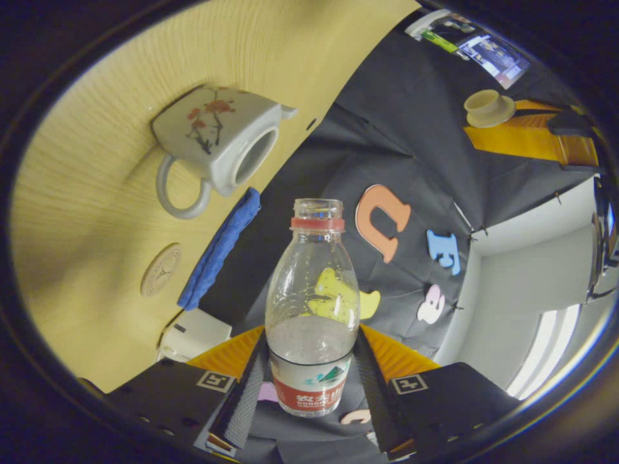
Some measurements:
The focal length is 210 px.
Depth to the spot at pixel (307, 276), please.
It's about 4.2 in away.

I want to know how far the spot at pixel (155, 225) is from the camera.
6.6 in, roughly.

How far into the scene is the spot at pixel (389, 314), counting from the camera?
Depth: 32.1 in.

